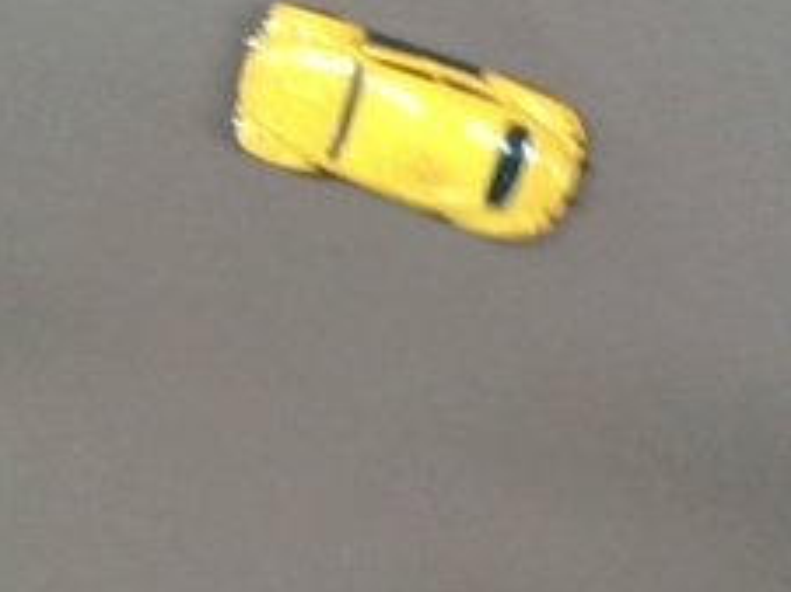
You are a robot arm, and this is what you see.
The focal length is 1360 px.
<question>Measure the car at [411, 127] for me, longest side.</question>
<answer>My estimate is 10.7 cm.</answer>
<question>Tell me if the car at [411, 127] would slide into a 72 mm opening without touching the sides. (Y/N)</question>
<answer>Y</answer>
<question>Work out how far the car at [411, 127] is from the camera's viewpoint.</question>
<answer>It's roughly 39.4 cm from the lens.</answer>
